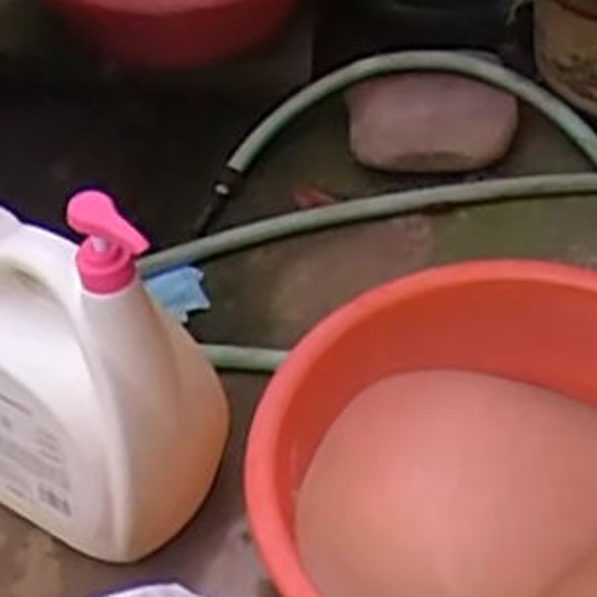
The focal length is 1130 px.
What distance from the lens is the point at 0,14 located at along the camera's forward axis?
119.1 centimetres

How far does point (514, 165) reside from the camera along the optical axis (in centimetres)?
110.9

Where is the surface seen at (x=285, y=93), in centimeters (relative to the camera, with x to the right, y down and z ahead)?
(-1.5, -23.2, 127.5)

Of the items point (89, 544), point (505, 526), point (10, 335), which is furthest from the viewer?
point (89, 544)

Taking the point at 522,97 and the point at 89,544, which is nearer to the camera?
the point at 89,544

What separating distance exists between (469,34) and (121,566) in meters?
0.641

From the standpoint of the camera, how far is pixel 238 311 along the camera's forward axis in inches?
41.87

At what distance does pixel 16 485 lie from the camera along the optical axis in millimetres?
865

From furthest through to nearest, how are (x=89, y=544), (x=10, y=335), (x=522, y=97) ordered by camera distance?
(x=522, y=97), (x=89, y=544), (x=10, y=335)

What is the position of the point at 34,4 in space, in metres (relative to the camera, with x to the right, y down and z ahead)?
(-0.277, -0.308, 1.173)

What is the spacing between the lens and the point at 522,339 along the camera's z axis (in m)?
0.862

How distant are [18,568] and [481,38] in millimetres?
690

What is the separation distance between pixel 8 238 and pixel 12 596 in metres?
0.276

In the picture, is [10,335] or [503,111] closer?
[10,335]

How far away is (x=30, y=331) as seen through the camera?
2.516ft

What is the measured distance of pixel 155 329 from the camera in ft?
2.438

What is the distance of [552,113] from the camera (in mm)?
1123

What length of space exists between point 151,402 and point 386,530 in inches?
17.79

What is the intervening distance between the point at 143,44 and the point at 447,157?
0.354 m

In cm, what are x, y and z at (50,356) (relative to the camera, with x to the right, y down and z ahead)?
(-16.7, 3.9, 76.0)

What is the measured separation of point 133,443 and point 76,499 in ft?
0.255

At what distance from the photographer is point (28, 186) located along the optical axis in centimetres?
126.9
